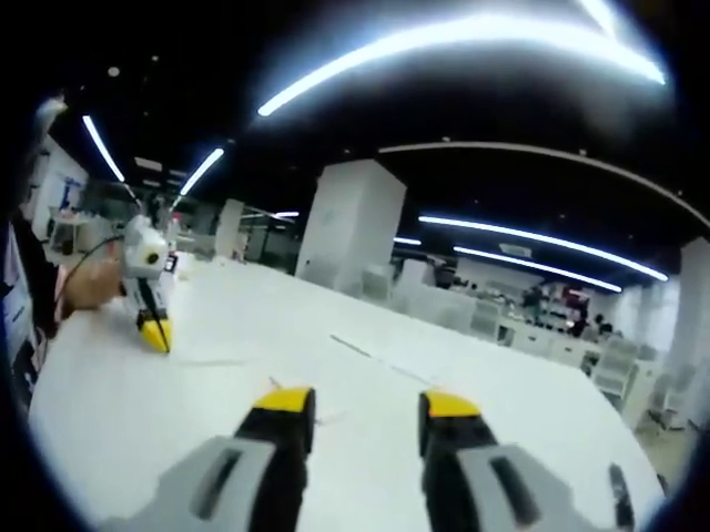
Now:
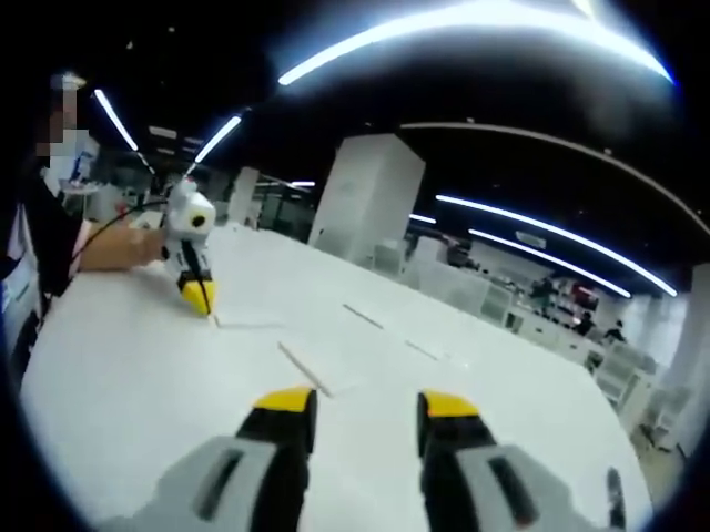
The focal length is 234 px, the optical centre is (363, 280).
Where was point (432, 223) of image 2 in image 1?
[416, 244]
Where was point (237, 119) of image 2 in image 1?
[220, 151]
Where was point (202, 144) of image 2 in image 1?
[186, 177]
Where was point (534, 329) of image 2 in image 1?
[527, 338]
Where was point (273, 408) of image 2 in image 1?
on the gripper
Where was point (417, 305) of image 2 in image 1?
[405, 329]
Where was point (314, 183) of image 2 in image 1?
[298, 213]
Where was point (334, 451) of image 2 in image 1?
[325, 476]
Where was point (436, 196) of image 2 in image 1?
[419, 218]
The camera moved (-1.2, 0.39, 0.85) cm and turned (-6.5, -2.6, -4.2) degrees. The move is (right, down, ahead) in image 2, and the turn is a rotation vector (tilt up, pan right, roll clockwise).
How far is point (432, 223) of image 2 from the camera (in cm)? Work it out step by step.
Same point in image 1: (416, 244)
Lens distortion: small
Without the rotation = (416, 244) rotated by (6.5, 2.6, 4.2) degrees = (432, 220)
Shift in y = 220 - 223 = -3 px, too small to triangulate
Depth: about 476.3 cm
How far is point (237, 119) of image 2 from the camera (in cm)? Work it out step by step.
Same point in image 1: (220, 151)
Lens distortion: too large to triangulate
Depth: about 293.9 cm
